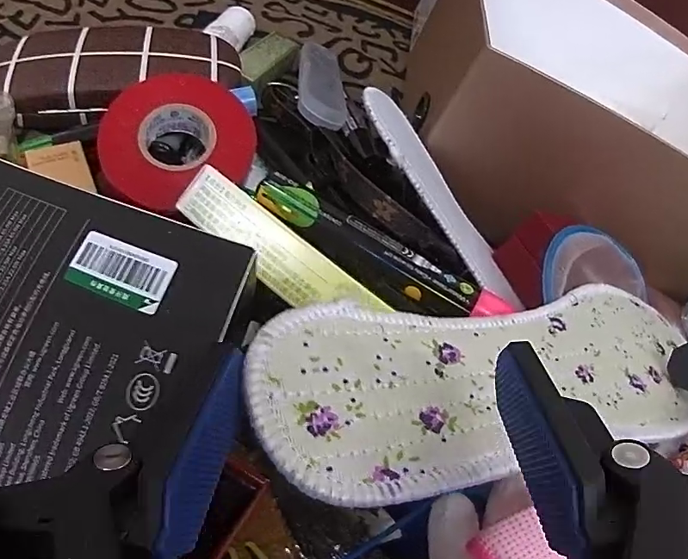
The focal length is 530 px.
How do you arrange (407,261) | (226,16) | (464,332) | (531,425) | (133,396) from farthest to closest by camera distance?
1. (226,16)
2. (407,261)
3. (464,332)
4. (133,396)
5. (531,425)

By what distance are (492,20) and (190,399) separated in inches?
17.49

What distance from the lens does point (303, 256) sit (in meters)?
0.182

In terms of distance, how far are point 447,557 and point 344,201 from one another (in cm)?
14.6

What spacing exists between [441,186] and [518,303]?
6.3cm

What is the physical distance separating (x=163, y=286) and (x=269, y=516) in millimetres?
83

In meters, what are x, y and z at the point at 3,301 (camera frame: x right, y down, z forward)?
(-0.092, 0.008, 0.124)

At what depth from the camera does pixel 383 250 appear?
0.202 m

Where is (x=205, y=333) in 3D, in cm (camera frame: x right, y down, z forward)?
(-3.5, 1.4, 13.3)

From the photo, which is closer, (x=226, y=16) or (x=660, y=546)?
(x=660, y=546)

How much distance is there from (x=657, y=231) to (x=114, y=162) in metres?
0.295

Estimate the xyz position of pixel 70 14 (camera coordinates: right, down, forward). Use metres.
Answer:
(-0.192, -0.175, 0.300)

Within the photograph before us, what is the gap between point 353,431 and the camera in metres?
0.125

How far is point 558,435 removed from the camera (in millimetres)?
85

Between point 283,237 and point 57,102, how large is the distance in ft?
0.501

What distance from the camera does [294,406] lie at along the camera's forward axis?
0.121m

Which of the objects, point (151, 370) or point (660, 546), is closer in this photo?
point (660, 546)

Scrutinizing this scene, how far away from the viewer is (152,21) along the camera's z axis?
32.3cm

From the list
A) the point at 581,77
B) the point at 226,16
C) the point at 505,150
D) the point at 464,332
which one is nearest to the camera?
the point at 464,332

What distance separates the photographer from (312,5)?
40.0 cm

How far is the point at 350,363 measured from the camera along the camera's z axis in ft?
0.444

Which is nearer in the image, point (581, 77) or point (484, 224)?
point (484, 224)

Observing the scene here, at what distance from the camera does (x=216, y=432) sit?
10.0 cm
